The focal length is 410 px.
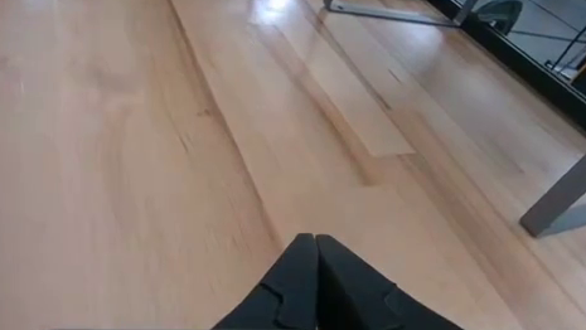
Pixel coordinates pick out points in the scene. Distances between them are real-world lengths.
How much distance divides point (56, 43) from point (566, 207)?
340mm

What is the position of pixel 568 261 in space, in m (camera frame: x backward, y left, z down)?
(-0.264, -0.178, 0.062)

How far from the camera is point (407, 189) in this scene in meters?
0.267

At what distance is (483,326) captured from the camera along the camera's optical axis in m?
0.204

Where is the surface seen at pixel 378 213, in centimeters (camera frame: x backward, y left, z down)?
(-24.2, -5.0, 2.9)

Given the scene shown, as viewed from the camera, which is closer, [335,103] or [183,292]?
[183,292]

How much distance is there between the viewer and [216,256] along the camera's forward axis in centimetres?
18.6

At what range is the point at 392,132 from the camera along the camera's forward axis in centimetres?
31.2

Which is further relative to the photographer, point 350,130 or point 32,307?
point 350,130

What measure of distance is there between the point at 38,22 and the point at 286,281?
29.4 cm

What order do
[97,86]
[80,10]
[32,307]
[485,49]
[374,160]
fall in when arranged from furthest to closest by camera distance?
[485,49] > [80,10] > [374,160] > [97,86] > [32,307]

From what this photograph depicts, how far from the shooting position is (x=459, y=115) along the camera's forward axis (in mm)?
370

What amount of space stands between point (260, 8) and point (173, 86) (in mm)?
175

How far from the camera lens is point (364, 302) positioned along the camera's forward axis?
0.220ft

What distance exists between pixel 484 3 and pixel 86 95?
0.526m

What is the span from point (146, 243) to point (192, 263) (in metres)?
0.022

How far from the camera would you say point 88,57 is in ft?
0.875

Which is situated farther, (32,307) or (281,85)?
(281,85)

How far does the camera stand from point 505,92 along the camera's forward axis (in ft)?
1.444

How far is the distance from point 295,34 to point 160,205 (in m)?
0.245

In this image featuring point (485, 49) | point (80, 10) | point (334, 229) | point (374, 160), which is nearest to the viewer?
point (334, 229)

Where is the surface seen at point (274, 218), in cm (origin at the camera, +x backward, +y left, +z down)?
(-21.4, 1.0, 2.8)

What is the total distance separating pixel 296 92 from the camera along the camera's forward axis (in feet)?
1.025
